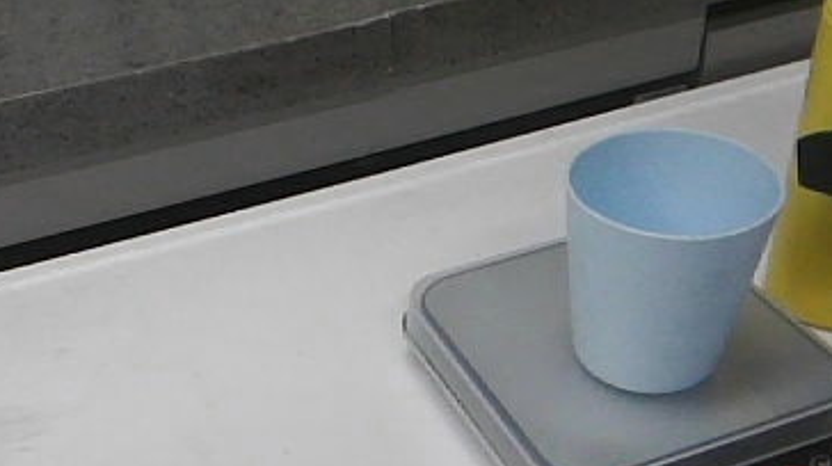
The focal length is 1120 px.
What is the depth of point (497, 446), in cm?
44.9
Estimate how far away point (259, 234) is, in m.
0.620
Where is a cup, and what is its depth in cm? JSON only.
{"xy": [673, 206], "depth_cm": 44.7}
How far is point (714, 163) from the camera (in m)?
0.430
